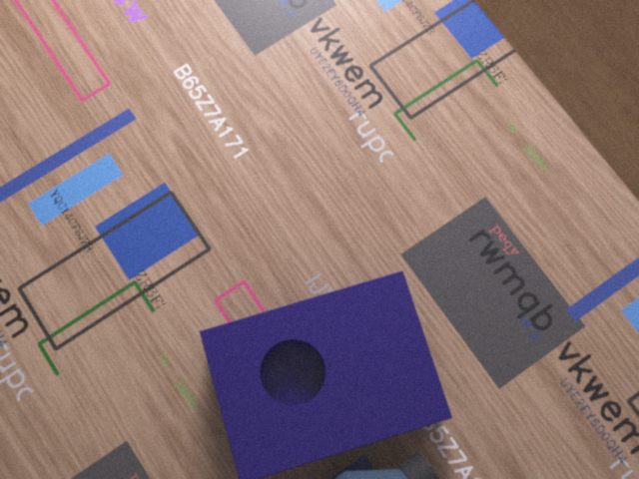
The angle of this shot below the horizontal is 75°.
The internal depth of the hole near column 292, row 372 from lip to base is 0.020m.
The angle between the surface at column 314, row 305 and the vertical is 90°.
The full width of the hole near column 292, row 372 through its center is 0.038m.
